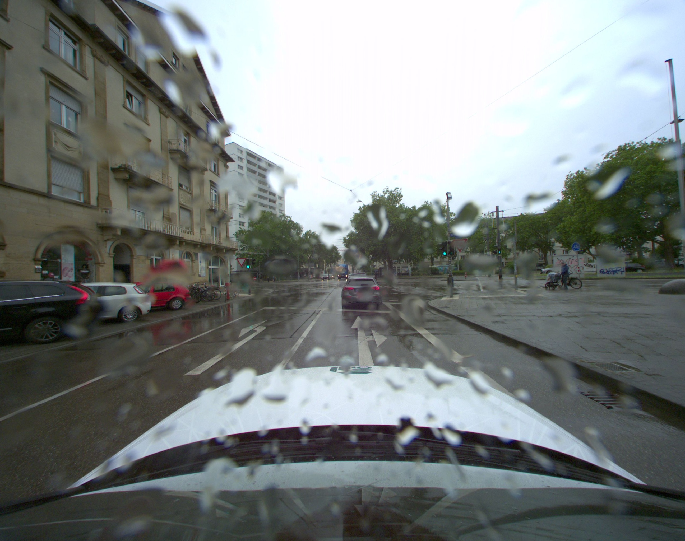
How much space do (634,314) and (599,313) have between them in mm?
654

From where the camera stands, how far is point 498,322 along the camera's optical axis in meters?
6.78

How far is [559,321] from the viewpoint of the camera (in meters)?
6.45

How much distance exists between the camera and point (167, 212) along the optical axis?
20.2 m

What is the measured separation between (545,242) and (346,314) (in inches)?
3264

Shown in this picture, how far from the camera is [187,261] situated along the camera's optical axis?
23.3 meters

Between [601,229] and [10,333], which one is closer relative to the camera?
[10,333]

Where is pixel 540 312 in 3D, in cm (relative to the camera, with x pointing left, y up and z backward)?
(-574, -129, -762)

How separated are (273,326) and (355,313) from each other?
12.2 ft

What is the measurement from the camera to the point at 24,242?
1122 cm

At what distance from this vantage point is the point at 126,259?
16.8 m

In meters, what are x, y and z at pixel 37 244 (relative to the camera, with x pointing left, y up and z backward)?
(14.14, 1.10, -11.70)

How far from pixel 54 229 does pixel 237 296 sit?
10761 mm

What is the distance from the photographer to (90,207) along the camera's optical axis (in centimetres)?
1415

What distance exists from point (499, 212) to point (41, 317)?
31579mm

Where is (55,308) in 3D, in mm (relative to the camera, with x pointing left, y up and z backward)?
(7985, -1070, -7005)

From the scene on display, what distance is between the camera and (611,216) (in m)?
40.1

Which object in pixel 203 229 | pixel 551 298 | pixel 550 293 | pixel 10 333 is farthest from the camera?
pixel 203 229

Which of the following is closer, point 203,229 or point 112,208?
point 112,208

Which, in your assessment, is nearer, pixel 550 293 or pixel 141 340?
pixel 141 340

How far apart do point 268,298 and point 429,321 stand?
50.2m

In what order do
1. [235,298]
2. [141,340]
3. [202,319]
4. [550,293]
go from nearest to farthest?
[141,340] < [550,293] < [202,319] < [235,298]

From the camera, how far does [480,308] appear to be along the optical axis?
29.7 ft
